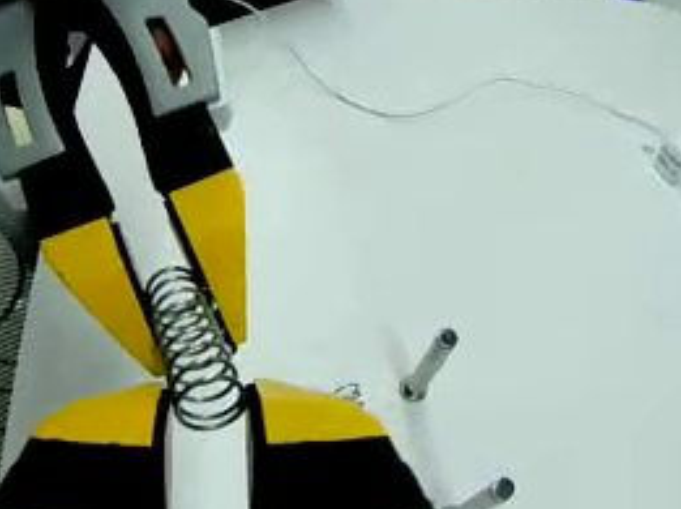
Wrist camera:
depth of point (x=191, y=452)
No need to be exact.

27 cm

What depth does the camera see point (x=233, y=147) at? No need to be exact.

44 cm

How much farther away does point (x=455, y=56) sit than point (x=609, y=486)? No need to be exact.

33 cm

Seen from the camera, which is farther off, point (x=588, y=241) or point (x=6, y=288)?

Point (x=588, y=241)

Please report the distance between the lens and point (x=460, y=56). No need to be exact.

62 cm

